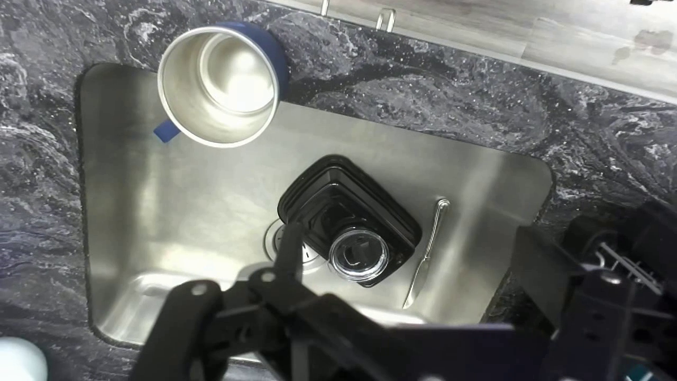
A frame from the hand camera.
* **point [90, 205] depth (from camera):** 0.472 meters.
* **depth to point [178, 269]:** 0.663 meters.
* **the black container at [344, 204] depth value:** 0.557 meters.
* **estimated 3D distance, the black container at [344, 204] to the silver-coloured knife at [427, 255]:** 0.182 meters.
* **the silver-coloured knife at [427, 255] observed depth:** 0.640 meters.
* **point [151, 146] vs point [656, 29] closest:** Point [151, 146].
